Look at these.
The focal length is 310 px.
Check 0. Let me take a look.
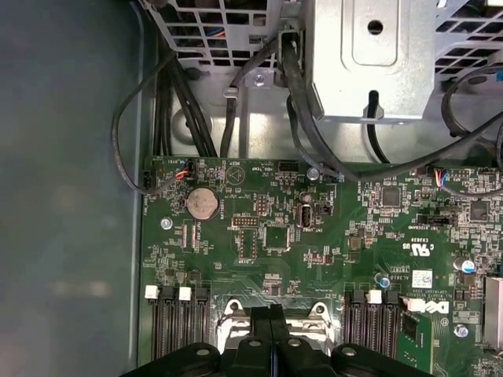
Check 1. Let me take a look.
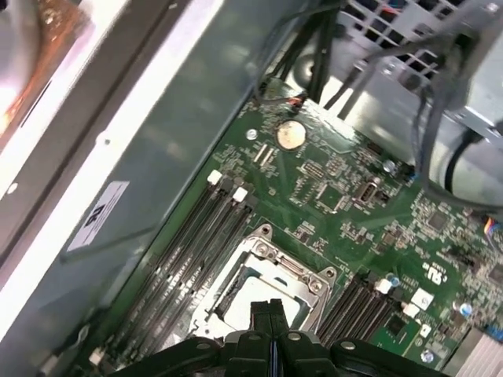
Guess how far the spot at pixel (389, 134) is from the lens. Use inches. 9.3
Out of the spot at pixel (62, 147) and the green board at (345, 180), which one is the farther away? green board at (345, 180)
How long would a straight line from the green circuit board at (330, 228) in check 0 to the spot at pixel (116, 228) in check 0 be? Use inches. 5.1
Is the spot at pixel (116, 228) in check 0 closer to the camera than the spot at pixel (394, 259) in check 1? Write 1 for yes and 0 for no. 1
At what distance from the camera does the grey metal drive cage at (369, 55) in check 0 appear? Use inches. 4.8
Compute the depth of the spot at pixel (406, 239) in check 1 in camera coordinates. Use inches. 8.8
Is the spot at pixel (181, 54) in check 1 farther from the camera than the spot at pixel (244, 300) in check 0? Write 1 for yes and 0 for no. 0
